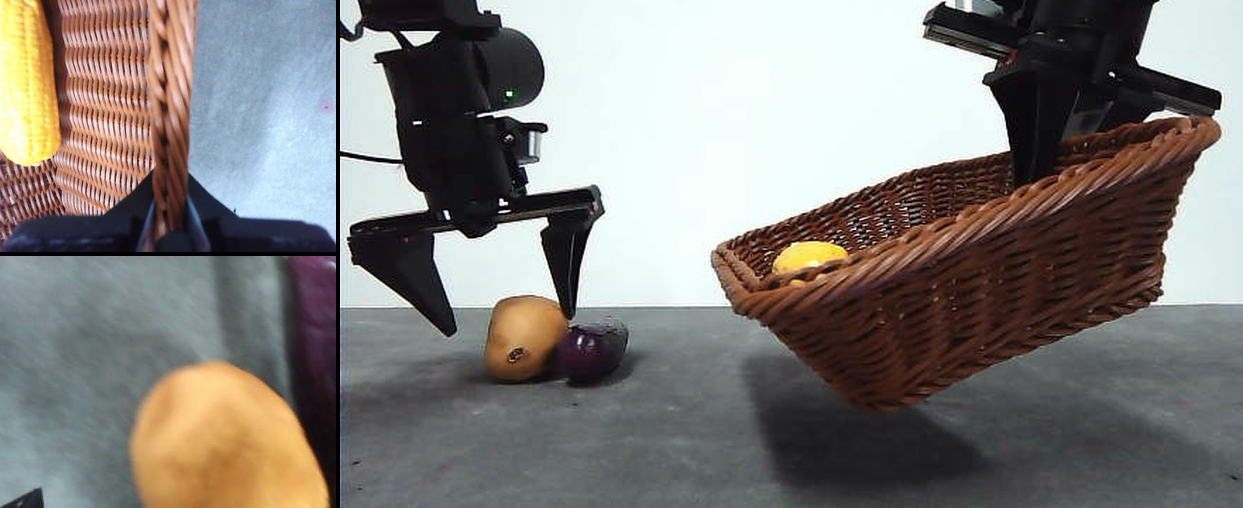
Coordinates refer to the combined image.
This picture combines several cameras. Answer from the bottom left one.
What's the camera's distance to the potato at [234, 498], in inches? 4.8 in.
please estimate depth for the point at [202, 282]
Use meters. 0.179 m.
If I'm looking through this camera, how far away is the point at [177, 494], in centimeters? 12.7 cm.
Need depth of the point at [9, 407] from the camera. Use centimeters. 17.3 cm.
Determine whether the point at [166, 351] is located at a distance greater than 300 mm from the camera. No.
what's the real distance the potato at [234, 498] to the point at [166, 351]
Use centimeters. 7.5 cm.
